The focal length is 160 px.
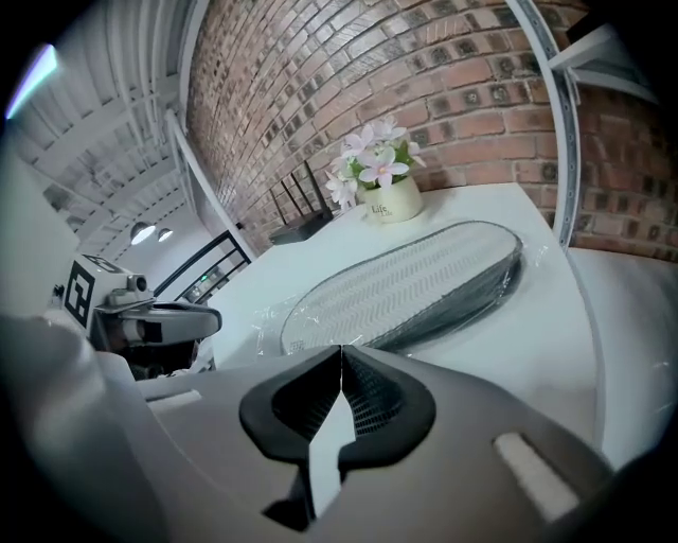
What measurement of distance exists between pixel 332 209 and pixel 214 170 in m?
1.53

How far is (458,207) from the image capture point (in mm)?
261

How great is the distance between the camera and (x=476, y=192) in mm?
277

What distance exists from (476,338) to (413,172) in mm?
450

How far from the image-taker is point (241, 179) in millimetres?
1009

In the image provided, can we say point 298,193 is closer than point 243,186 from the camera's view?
Yes

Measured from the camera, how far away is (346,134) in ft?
1.38

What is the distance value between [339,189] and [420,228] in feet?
0.56

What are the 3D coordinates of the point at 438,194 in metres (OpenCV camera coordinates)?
(0.246, -0.188, 0.353)

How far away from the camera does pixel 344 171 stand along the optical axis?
0.909 ft

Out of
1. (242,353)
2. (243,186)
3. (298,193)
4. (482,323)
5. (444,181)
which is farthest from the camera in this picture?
(243,186)

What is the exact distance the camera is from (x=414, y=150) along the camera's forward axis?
228 mm

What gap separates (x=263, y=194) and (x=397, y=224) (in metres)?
0.99

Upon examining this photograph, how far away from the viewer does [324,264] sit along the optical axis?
304mm

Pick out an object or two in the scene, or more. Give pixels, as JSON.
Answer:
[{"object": "clear plastic bag", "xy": [379, 285]}]

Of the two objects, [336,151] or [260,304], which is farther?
[336,151]

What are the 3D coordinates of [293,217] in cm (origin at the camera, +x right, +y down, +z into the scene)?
(-29.2, -30.0, 91.5)

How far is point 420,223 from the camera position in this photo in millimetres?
273
